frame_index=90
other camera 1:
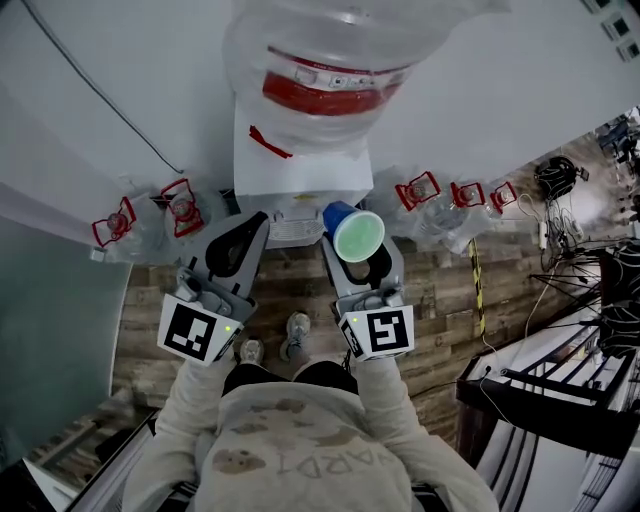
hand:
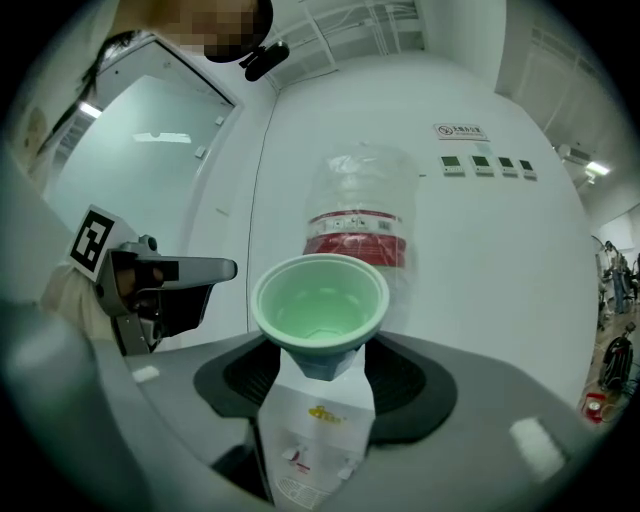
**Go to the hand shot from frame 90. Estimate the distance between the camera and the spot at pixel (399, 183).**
11.0 inches

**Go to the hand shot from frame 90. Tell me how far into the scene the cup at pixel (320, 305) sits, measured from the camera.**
4.2 inches

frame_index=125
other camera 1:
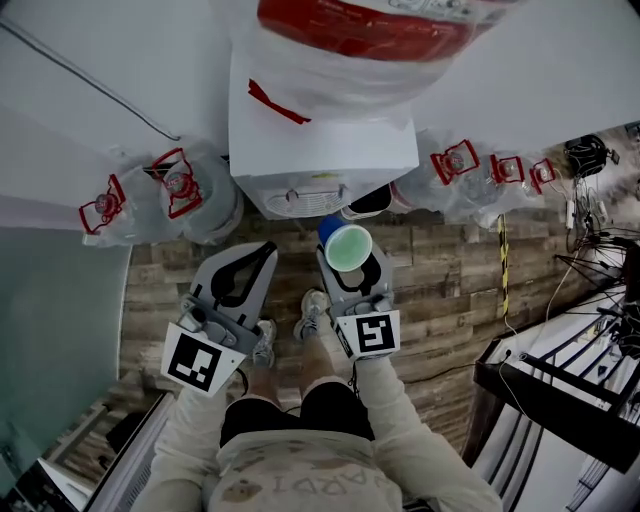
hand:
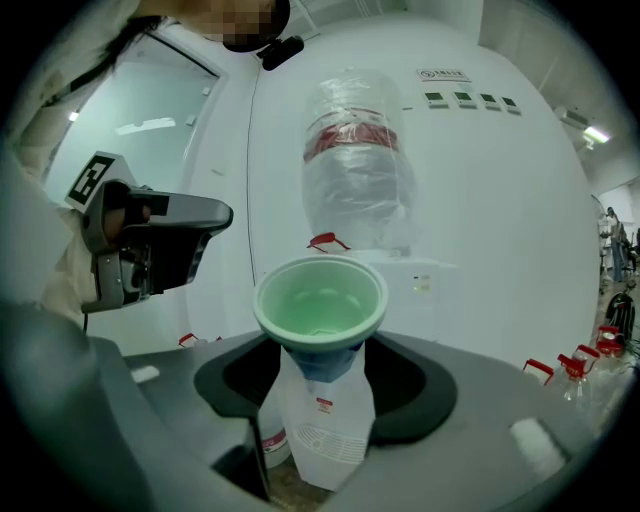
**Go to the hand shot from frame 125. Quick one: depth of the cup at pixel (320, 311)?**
4.2 inches

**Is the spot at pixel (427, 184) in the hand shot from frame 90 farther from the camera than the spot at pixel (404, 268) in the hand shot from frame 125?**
yes

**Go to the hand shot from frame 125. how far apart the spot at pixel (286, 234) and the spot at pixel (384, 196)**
17.3 inches

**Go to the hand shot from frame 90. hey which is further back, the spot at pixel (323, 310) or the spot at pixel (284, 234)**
the spot at pixel (284, 234)

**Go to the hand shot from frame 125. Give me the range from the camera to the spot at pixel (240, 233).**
28.1 inches

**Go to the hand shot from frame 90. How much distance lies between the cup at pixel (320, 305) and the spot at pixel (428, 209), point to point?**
21.1 inches

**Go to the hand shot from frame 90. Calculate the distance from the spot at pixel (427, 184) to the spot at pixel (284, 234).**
23.9 inches

